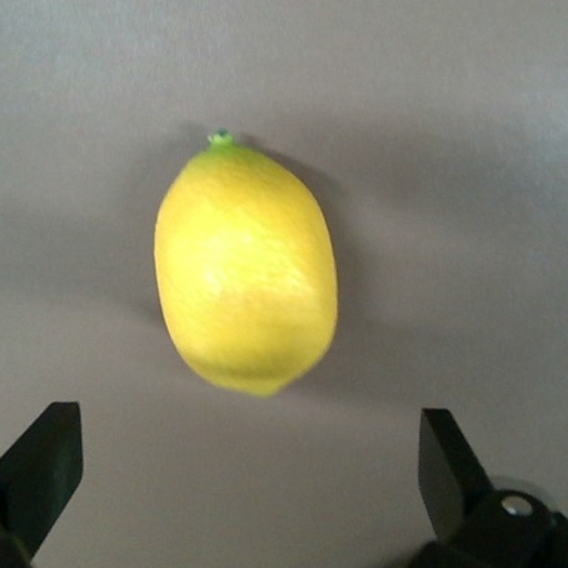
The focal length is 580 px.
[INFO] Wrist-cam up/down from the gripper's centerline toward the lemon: up
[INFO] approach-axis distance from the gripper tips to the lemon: 1.6 cm
